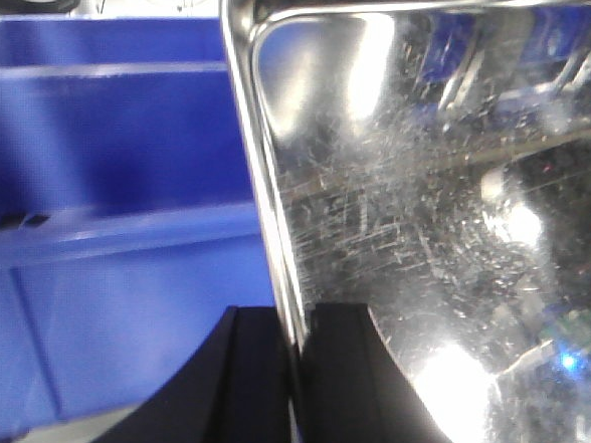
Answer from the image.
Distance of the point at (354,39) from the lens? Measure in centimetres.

20.2 centimeters from the camera.

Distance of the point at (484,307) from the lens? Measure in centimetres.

17.6 centimeters from the camera.

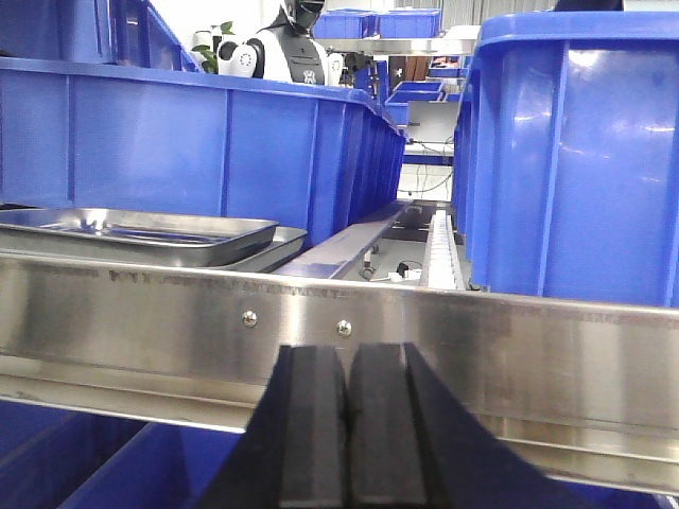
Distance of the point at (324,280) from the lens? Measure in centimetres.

29.7 centimeters from the camera.

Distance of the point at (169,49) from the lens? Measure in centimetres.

115.8 centimeters from the camera.

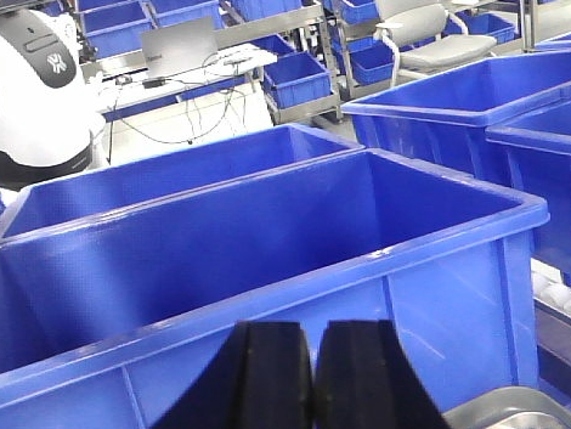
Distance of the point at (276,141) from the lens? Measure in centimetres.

100.6 centimeters from the camera.

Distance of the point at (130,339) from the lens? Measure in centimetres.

42.1 centimeters from the camera.

